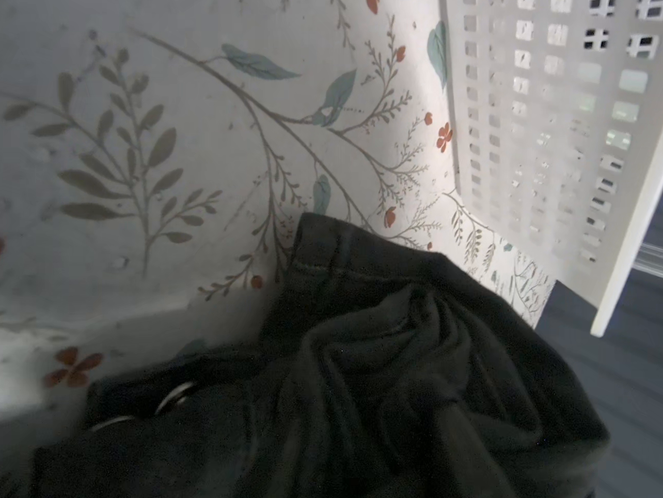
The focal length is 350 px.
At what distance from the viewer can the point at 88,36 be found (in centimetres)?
8.1

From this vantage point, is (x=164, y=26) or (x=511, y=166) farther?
(x=511, y=166)

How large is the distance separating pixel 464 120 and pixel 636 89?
85mm

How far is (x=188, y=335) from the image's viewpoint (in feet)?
0.42

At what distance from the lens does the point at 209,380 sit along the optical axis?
0.426 ft

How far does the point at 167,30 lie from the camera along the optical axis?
9.0 centimetres

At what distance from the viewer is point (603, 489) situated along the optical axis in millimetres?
572

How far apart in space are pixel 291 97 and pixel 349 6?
4.0 cm

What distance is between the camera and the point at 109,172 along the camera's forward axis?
94 millimetres

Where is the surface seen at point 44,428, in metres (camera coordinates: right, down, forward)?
(-0.077, 0.045, 0.106)

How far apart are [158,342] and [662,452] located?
79.1 cm

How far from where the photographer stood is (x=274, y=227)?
0.14 m

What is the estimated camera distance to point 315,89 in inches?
4.99

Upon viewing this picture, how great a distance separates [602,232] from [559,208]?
2.1 cm

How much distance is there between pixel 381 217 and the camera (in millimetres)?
182

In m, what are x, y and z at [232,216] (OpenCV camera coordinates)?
(-0.033, -0.011, 0.122)

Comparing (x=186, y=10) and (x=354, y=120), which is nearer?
(x=186, y=10)

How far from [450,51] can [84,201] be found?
0.17m

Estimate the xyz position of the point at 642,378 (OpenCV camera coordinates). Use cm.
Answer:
(56.1, 21.8, 58.4)

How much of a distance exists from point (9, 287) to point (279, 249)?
0.07m

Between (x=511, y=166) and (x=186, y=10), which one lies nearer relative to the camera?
(x=186, y=10)

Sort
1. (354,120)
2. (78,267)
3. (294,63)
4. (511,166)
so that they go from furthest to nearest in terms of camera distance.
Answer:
1. (511,166)
2. (354,120)
3. (294,63)
4. (78,267)

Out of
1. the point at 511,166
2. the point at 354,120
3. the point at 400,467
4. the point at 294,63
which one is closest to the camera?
the point at 400,467
